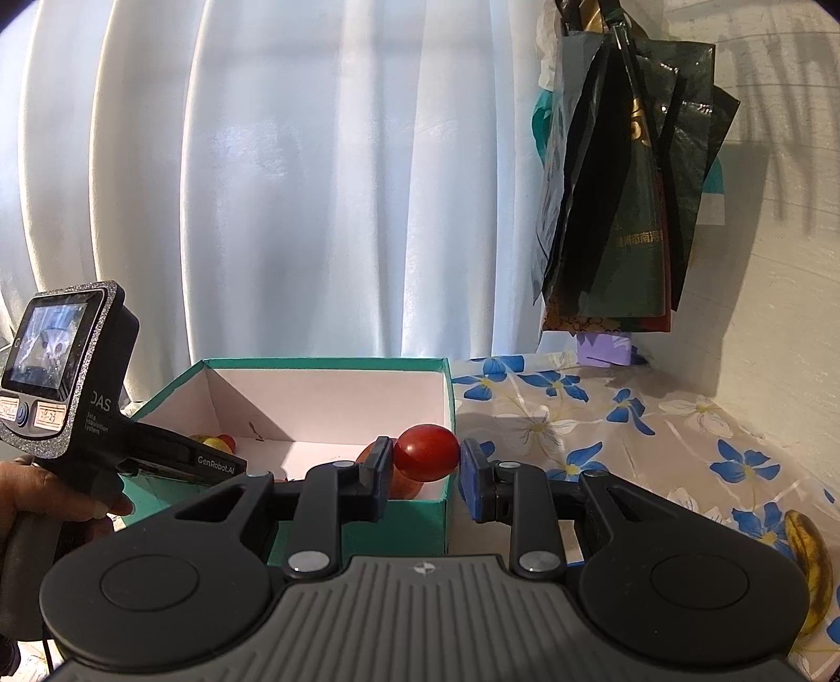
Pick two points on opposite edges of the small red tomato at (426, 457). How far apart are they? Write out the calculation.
Physical size ≈ 2.0 cm
Edge pixels: (426, 424), (426, 481)
Size in pixels = 481 - 424 = 57 px
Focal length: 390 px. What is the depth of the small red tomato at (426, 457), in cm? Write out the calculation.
Depth = focal length · physical size / size in pixels = 390 · 2.0 / 57 = 13.7 cm
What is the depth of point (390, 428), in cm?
41.7
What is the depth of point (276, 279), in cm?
53.7
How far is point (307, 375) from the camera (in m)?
0.399
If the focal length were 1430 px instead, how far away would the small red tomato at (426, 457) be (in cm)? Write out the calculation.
Depth = focal length · physical size / size in pixels = 1430 · 2.0 / 57 = 50.2 cm
